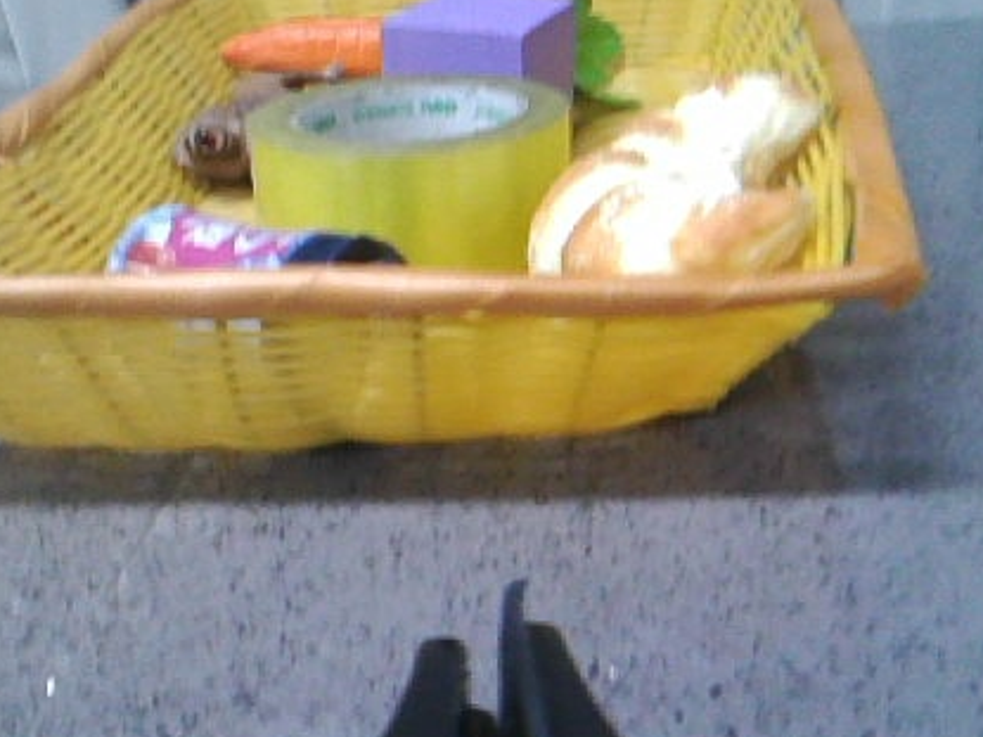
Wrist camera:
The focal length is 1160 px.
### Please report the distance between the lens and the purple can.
It's 0.320 metres away.

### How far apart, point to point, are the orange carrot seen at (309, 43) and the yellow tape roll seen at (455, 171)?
The distance is about 0.219 metres.

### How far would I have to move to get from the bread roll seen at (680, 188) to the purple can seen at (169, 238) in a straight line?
Estimated: 0.138 metres.

